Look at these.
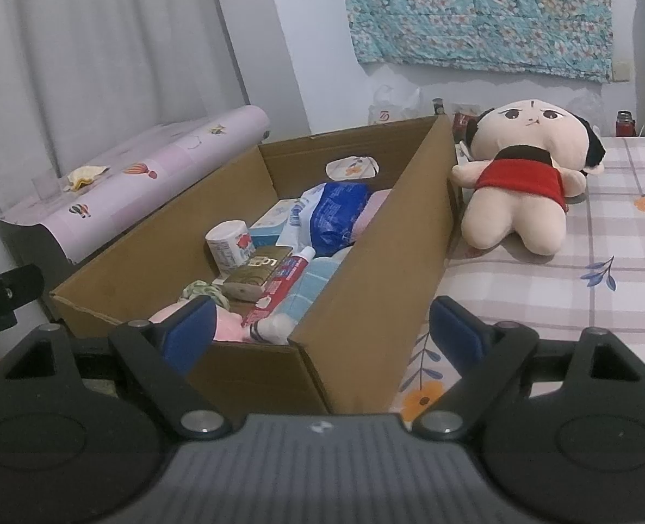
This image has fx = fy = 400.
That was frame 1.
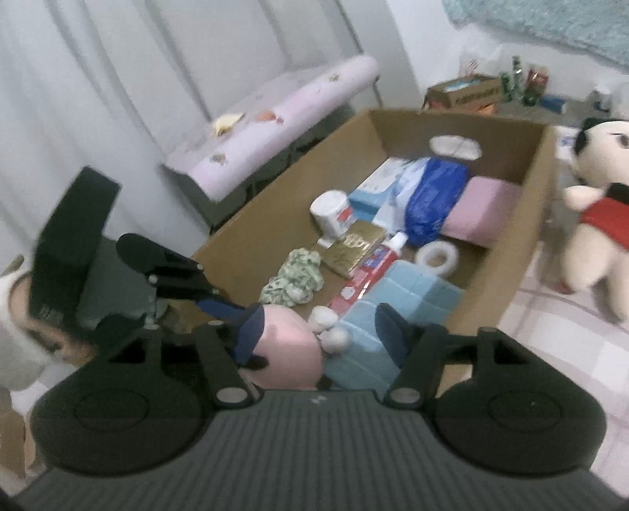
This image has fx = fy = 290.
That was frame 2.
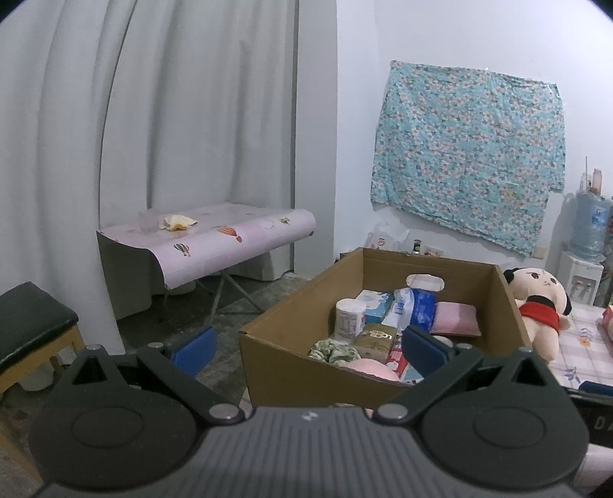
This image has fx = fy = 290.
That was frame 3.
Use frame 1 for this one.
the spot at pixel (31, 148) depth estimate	101.7 cm
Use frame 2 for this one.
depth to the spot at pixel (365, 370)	25.4 cm
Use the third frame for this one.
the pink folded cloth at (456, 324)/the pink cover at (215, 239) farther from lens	the pink cover
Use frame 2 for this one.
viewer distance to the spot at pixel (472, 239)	30.1 cm
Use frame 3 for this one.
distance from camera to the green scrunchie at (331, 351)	39.1 cm
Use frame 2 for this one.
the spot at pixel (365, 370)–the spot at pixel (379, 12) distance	139.9 cm
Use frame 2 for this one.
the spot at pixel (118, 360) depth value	6.4 cm
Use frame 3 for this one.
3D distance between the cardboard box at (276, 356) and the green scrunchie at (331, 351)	15.0 cm
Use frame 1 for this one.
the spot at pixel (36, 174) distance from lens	104.1 cm
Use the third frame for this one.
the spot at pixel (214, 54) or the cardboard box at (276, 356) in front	the cardboard box at (276, 356)
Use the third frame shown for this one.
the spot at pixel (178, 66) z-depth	110.6 cm
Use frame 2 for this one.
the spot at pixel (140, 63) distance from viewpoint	84.1 cm
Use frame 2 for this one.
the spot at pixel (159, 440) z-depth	3.9 cm
